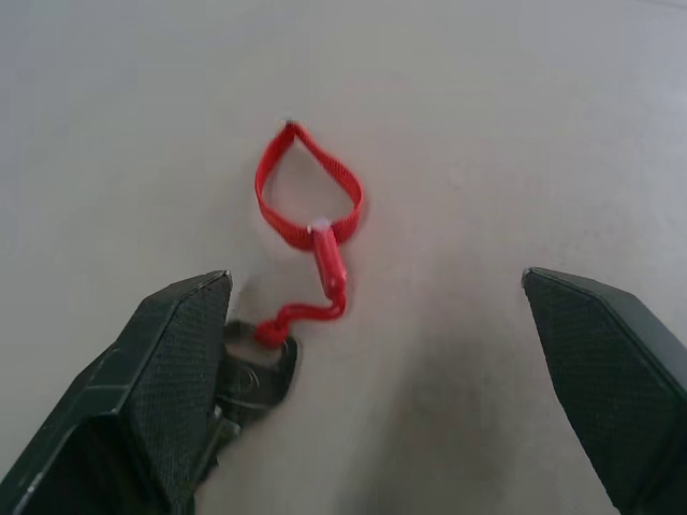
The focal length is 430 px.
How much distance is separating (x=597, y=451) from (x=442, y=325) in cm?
4.6

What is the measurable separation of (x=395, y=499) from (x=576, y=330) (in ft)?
0.176

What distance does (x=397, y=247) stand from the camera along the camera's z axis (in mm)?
122

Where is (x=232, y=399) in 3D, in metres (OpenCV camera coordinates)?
(-0.027, 0.034, 0.101)

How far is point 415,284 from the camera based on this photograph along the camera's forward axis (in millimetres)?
117

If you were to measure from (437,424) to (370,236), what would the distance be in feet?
0.176

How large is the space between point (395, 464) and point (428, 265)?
52 mm

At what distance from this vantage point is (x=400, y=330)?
0.111m

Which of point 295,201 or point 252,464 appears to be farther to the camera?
point 295,201

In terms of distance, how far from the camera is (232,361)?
0.339 ft

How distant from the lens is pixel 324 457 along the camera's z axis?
9.9cm

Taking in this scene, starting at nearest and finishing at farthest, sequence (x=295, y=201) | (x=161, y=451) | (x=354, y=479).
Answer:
(x=161, y=451), (x=354, y=479), (x=295, y=201)

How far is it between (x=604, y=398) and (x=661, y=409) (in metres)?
0.012

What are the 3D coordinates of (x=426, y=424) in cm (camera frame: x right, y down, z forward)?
(1.9, 4.0, 10.0)

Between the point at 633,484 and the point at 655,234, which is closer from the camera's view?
the point at 633,484

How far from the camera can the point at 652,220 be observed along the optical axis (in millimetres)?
121

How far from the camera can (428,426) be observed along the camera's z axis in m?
0.100

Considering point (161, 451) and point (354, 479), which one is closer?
point (161, 451)

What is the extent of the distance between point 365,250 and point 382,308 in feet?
0.059

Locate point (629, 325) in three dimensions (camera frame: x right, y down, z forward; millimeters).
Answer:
(45, 11, 66)

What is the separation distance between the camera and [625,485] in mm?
65

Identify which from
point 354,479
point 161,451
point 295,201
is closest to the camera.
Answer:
point 161,451

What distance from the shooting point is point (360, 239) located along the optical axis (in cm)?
12.4
